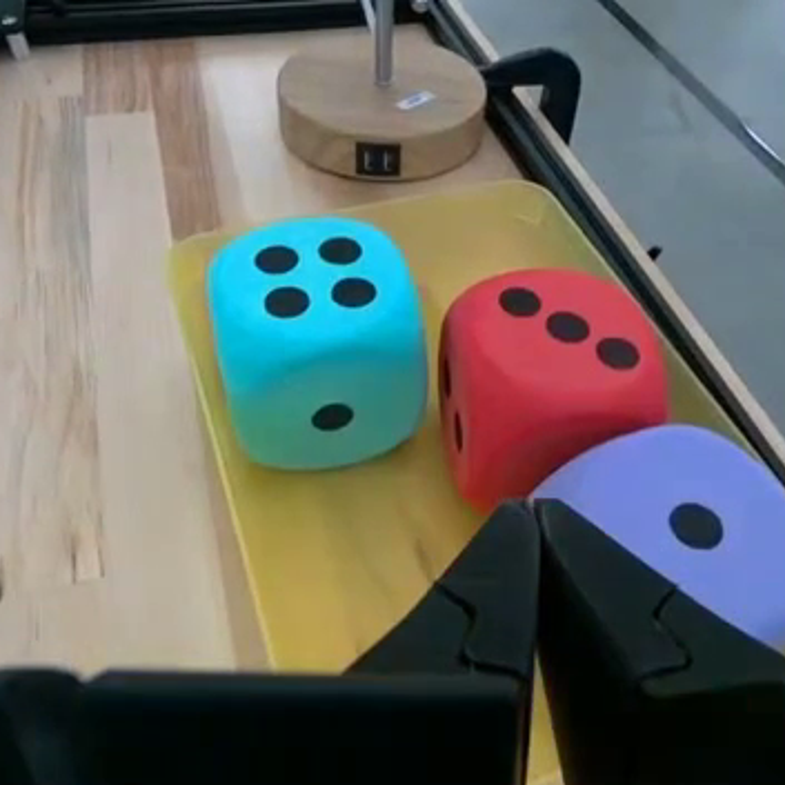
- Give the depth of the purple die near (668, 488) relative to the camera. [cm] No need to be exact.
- 24cm
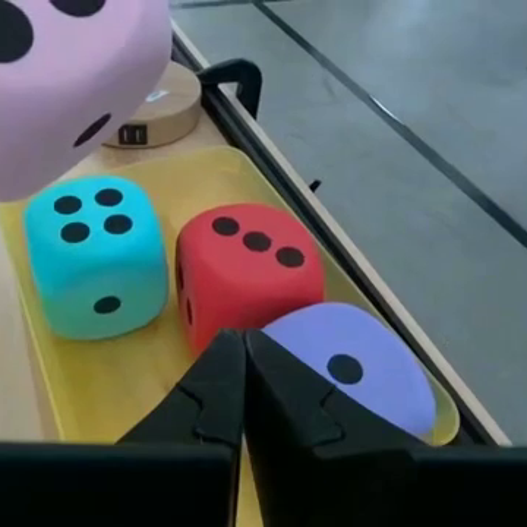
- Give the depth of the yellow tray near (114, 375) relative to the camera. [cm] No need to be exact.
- 31cm
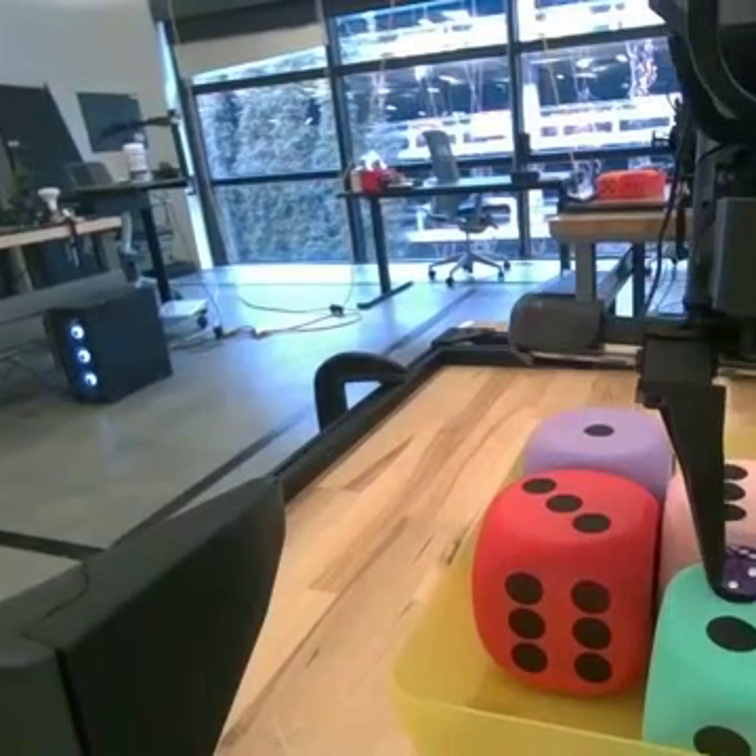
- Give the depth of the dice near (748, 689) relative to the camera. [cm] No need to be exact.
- 21cm
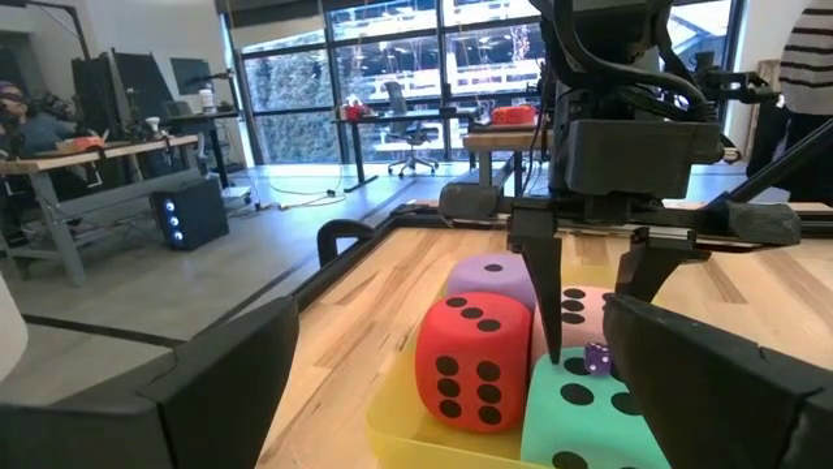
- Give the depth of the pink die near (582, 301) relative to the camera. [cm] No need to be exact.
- 32cm
